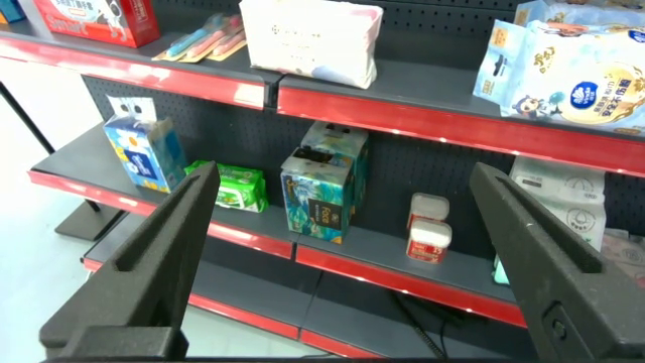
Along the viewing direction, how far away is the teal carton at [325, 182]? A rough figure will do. 63 centimeters
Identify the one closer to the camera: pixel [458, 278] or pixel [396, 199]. Pixel [458, 278]
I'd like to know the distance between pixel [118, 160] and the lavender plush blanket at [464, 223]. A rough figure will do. No lavender plush blanket in view, so I can't say.
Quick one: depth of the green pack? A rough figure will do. 75 centimeters
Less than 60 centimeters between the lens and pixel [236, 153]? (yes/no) No
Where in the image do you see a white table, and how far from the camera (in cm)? The camera can't see the white table from here.
